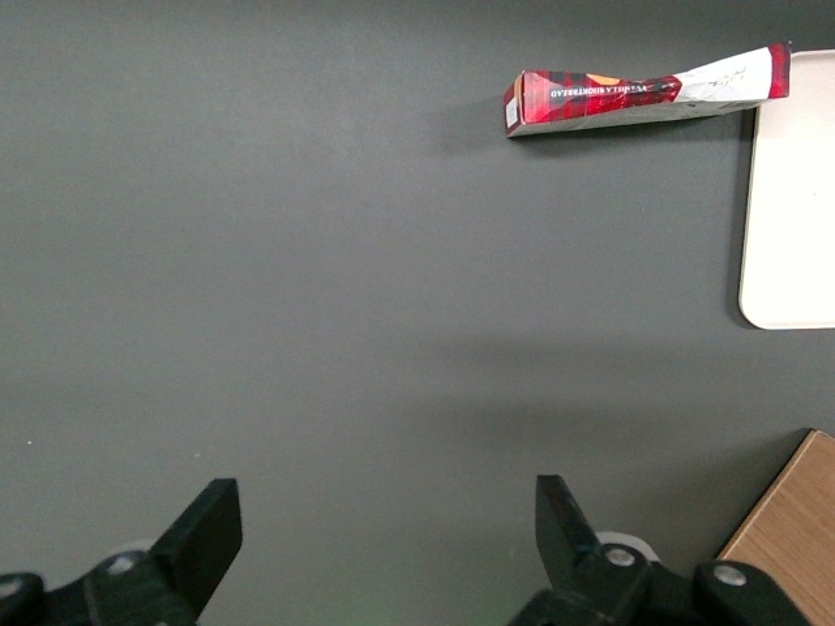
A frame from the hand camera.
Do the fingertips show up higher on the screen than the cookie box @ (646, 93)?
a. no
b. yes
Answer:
a
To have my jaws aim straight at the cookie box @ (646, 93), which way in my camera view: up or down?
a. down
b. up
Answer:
b
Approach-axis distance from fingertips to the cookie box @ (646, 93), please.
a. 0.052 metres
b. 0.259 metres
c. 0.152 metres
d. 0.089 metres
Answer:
b
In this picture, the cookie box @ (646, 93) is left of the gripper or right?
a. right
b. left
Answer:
a
